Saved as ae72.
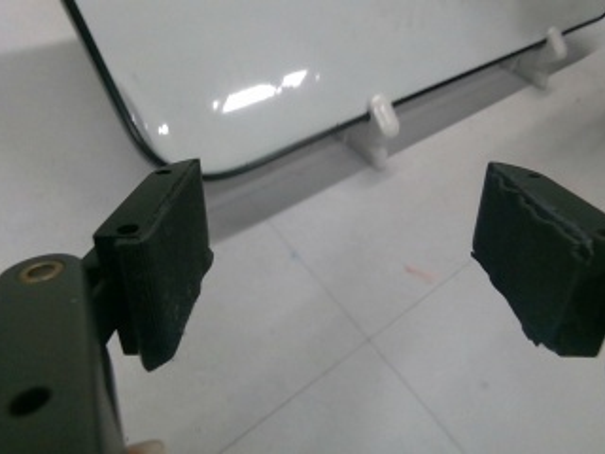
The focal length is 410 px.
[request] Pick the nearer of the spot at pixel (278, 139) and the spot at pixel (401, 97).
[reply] spot at pixel (278, 139)
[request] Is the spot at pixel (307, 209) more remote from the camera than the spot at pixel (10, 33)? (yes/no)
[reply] No
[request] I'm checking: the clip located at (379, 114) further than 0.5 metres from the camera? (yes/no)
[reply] No
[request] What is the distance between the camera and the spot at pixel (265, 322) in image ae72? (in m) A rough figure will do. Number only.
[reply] 0.17
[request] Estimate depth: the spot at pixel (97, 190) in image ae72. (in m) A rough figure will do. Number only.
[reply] 0.20
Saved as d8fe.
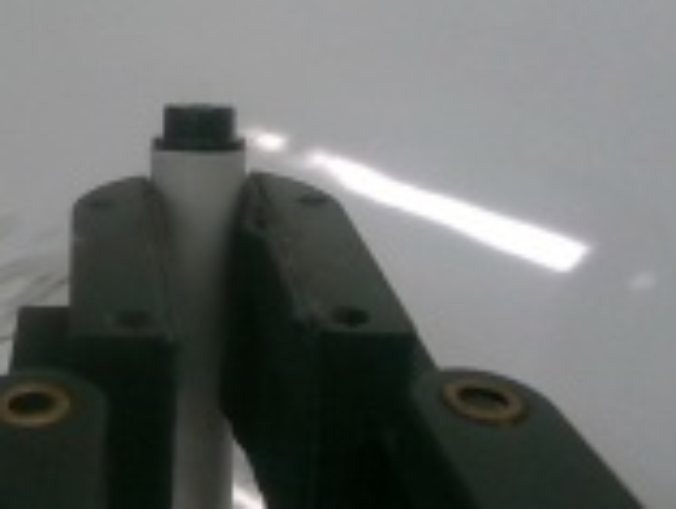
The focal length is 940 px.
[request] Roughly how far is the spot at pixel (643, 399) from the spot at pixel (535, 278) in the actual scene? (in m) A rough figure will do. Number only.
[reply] 0.03
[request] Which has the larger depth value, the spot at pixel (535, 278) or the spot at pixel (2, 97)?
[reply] spot at pixel (2, 97)
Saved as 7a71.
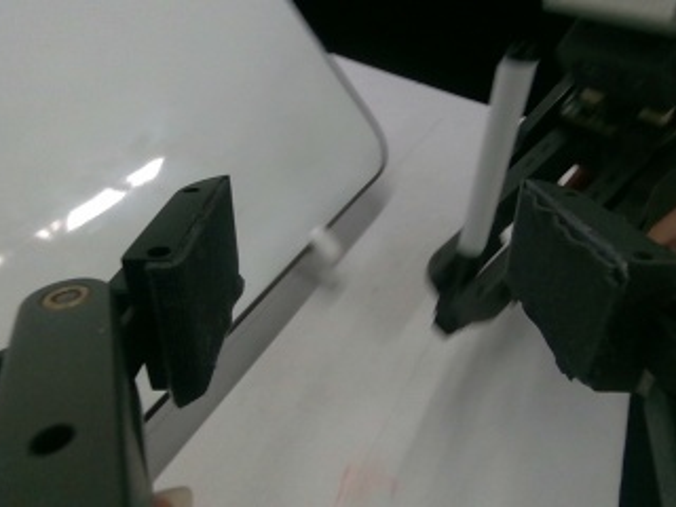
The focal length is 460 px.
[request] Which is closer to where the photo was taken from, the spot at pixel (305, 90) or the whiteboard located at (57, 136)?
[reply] whiteboard located at (57, 136)
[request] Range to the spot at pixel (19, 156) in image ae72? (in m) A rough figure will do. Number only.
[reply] 0.21
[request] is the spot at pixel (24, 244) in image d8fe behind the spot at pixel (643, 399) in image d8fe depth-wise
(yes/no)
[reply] Yes
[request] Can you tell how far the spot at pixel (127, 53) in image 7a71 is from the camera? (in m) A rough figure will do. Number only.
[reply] 0.23
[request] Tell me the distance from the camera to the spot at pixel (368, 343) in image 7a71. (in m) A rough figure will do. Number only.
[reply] 0.26
